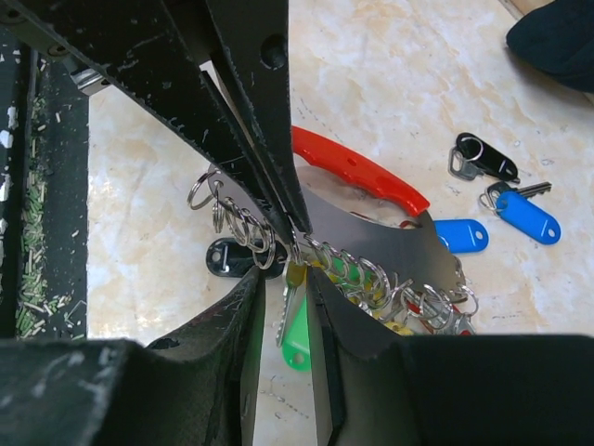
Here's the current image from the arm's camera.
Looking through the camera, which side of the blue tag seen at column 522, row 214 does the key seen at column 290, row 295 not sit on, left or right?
right
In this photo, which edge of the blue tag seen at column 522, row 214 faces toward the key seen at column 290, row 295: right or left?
left
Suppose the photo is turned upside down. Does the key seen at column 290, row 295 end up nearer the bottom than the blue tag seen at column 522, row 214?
no
